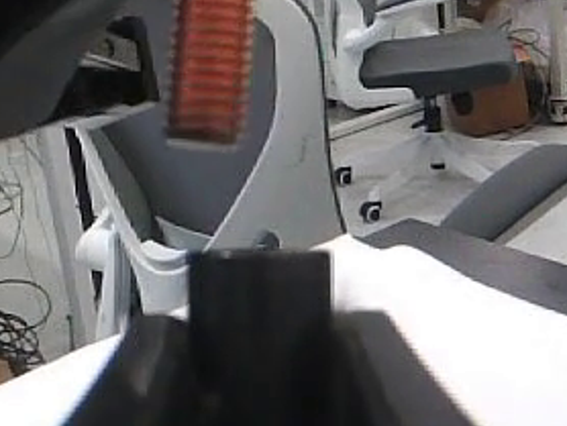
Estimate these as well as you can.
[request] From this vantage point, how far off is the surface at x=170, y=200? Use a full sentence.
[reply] The distance between the lens and the surface at x=170, y=200 is 128.6 centimeters.
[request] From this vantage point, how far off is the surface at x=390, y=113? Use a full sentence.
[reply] The distance between the lens and the surface at x=390, y=113 is 353.6 centimeters.
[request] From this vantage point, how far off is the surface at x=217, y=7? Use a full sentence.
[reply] The distance between the lens and the surface at x=217, y=7 is 10.4 centimeters.
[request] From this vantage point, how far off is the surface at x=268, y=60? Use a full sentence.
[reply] The distance between the lens and the surface at x=268, y=60 is 99.5 centimeters.
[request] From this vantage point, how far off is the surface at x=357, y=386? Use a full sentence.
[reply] The distance between the lens and the surface at x=357, y=386 is 10.0 centimeters.
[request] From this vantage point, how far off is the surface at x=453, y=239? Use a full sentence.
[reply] The distance between the lens and the surface at x=453, y=239 is 83.8 centimeters.
